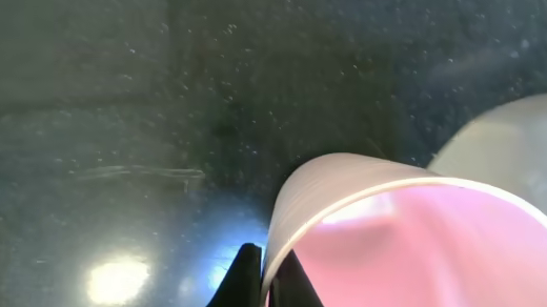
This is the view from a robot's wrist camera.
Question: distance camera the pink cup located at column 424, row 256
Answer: ~14.5 cm

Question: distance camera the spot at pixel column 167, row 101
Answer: ~14.4 cm

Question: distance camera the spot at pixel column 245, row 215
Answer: ~15.5 cm

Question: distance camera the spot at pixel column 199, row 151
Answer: ~14.8 cm

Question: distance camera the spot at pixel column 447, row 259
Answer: ~13.7 cm

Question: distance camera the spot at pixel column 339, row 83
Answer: ~15.9 cm

